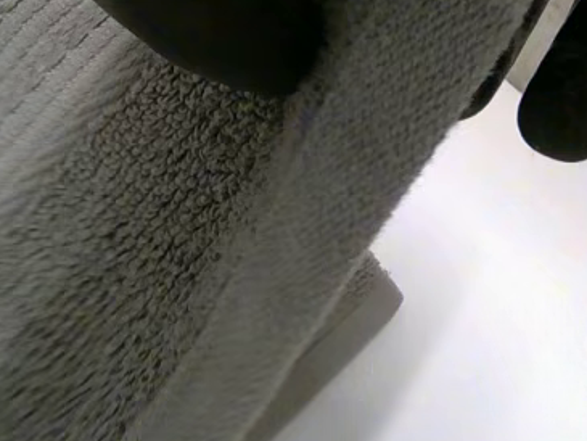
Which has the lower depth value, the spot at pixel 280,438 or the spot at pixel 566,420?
The spot at pixel 280,438

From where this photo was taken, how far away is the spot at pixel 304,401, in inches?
10.0 inches

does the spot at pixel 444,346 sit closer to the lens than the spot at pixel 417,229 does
Yep

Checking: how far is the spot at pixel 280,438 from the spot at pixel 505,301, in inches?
6.7 inches

